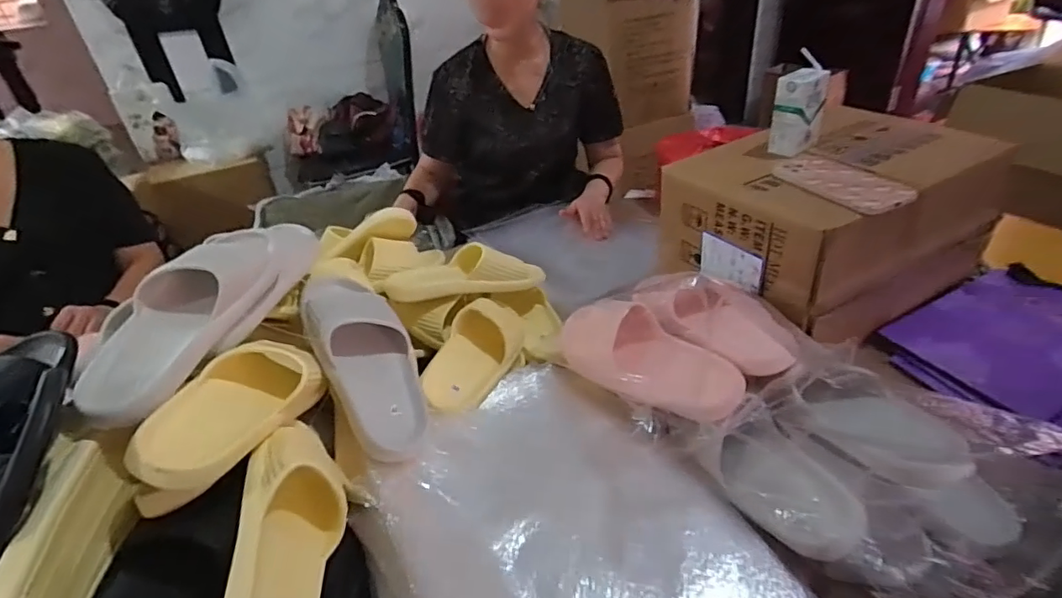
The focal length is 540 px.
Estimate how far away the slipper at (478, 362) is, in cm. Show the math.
Opposite edges: (507, 307), (446, 412)
Actual size parallel to the image plane: about 16.9 cm
Apparent size = sqrt((507 - 446)^2 + (412 - 307)^2) = 121 px
Depth = focal length * actual size / apparent size = 540 * 16.9 / 121 = 75.4 cm
